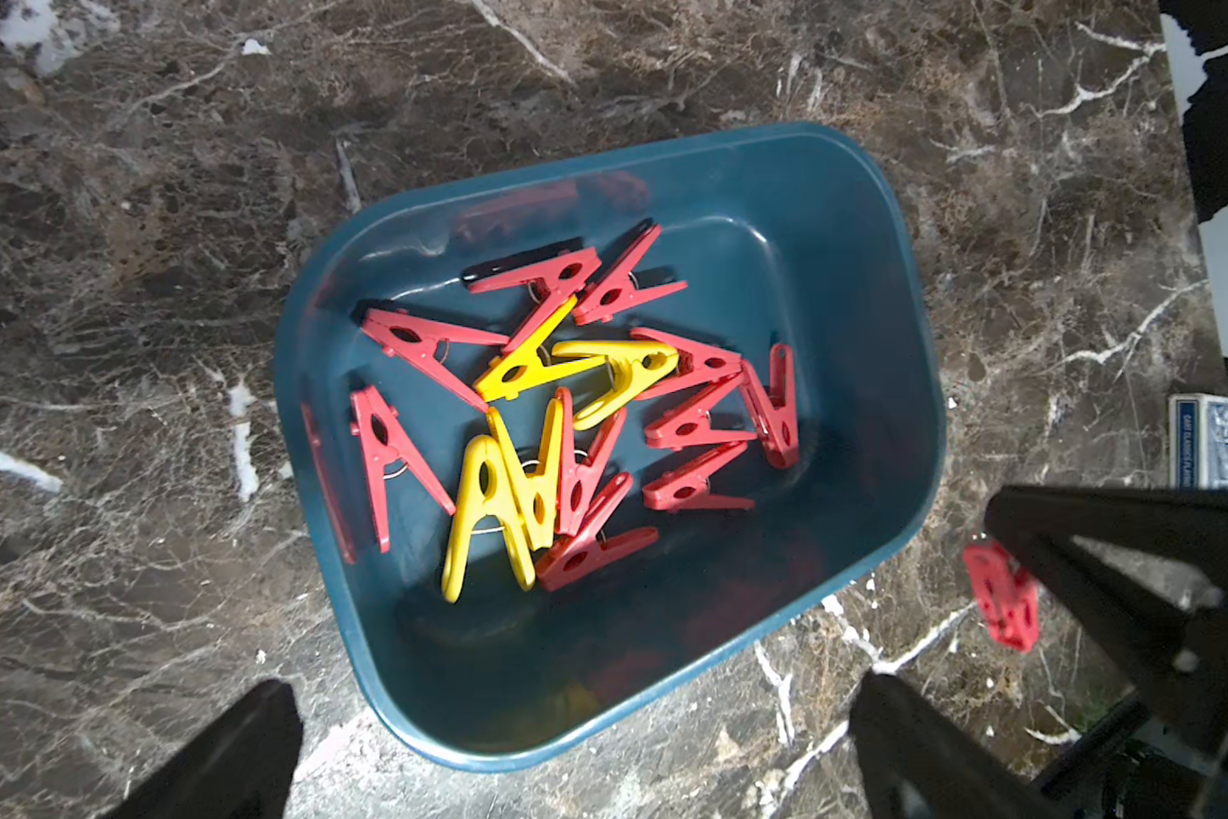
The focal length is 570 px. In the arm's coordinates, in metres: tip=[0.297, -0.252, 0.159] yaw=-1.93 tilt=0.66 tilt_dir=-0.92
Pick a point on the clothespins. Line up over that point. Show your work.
Clothespins: at (563, 412)
Going straight down, the gripper lands at: (432, 544)
Offset right in the picture: about 0.050 m
Offset up in the picture: about 0.048 m
Picture right, in the arm's axes = (cos(yaw), sin(yaw)) = (cos(-1.93), sin(-1.93)) = (-0.352, -0.936)
Picture up, in the arm's axes = (-sin(yaw), cos(yaw)) = (0.936, -0.352)
Move = offset right * picture right + offset up * picture up = 0.050 * (-0.352, -0.936) + 0.048 * (0.936, -0.352) = (0.027, -0.064) m
Goal = tip + move = (0.297, -0.252) + (0.027, -0.064) = (0.324, -0.316) m
Distance to move = sqrt(0.027^2 + (-0.064)^2) = 0.069 m
Lined up to begin with (within 0.02 m)? 0.069 >= 0.02, so no
